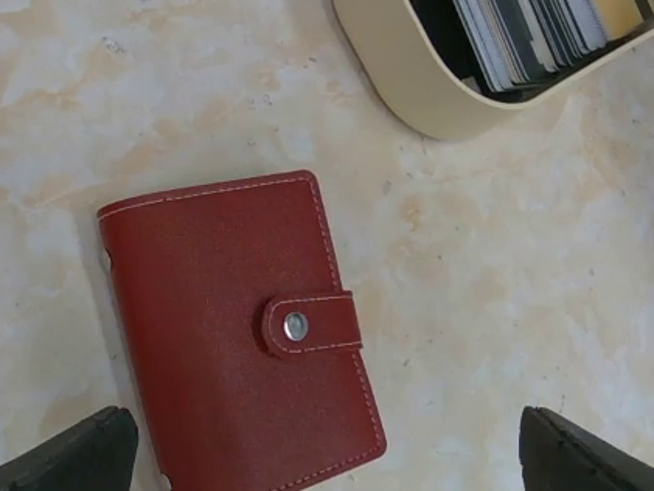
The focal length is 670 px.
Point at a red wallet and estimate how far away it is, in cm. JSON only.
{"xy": [233, 300], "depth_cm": 21.8}
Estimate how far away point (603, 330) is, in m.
0.323
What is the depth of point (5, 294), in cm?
20.6
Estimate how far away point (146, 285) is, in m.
0.207
